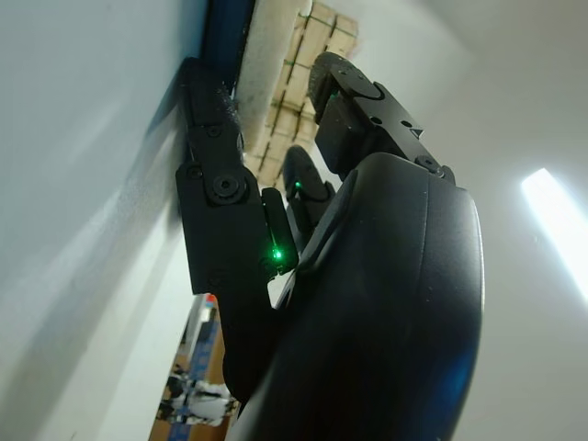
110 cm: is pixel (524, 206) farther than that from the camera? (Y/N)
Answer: Y
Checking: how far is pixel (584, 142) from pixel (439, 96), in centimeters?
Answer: 160.9 cm
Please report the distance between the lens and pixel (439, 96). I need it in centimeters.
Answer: 332.7 cm
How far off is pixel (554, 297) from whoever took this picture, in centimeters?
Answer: 210.6 cm
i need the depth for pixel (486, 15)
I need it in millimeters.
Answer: 2841 mm
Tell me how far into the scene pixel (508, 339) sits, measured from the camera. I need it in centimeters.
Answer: 224.5 cm
